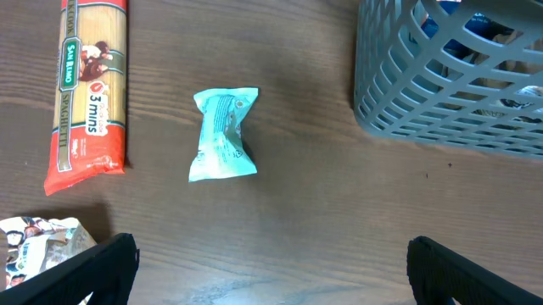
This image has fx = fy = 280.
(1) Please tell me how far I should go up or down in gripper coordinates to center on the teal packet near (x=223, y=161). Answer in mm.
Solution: The gripper's vertical error to the teal packet near (x=223, y=161), expressed in its own frame, is 78 millimeters down.
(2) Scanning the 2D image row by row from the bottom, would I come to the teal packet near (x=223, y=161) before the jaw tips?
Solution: No.
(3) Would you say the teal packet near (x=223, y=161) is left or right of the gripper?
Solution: Hmm, left.
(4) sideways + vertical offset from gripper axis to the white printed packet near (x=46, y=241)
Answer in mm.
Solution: The gripper should go 241 millimeters to the left and 141 millimeters down.
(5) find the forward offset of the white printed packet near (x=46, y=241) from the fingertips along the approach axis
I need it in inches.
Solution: Approx. 5.8 inches.
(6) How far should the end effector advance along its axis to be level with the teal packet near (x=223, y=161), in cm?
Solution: 21.2 centimeters ahead.
